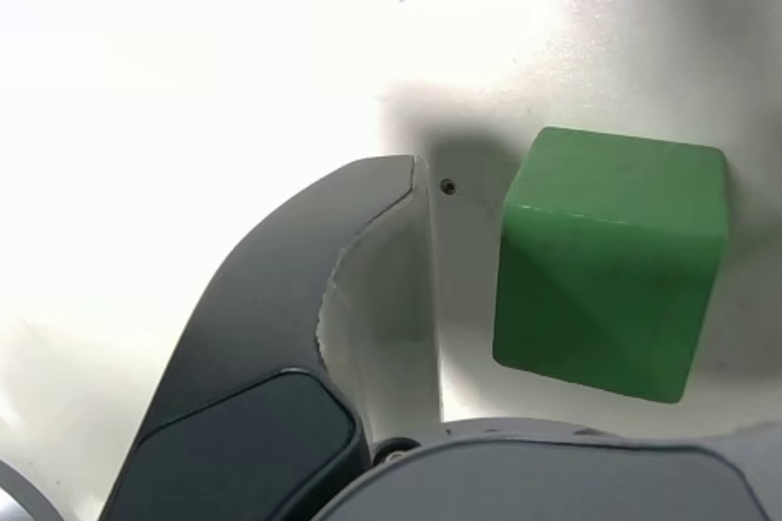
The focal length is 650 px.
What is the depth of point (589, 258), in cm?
12.1
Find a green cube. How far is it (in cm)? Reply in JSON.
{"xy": [616, 230], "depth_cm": 11.7}
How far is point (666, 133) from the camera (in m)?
0.14
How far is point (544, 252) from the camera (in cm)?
12.4
